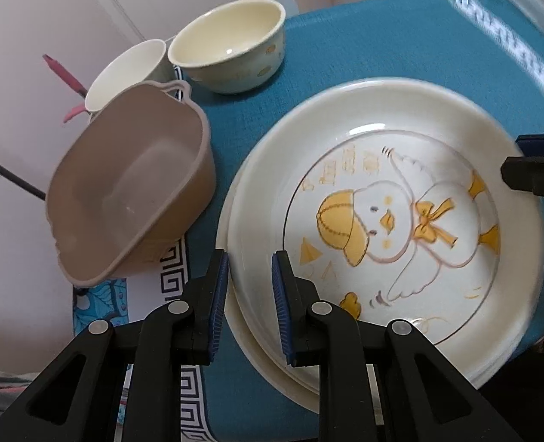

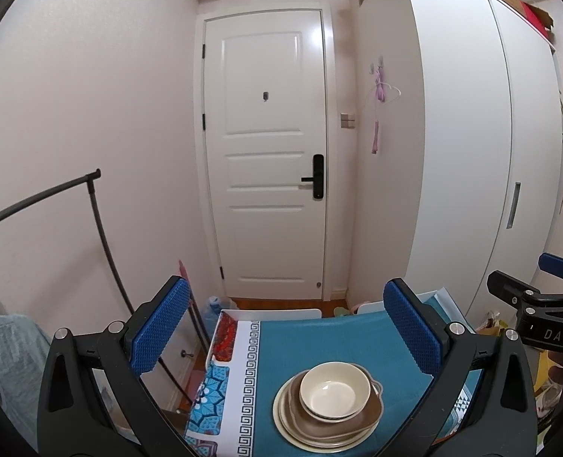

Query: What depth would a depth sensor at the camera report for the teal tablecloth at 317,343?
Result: 54.4 centimeters
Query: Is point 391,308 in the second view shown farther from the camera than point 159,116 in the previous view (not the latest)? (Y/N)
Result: N
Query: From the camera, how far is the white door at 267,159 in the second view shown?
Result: 136.5 centimeters
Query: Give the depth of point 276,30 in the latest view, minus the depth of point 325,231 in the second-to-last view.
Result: 87.7 centimeters
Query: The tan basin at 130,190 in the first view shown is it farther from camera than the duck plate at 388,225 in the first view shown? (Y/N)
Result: Y
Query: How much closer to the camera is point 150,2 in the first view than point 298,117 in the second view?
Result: 45.9 centimeters
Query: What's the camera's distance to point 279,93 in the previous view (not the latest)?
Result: 23.8 centimeters
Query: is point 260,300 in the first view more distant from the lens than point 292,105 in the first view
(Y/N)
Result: N
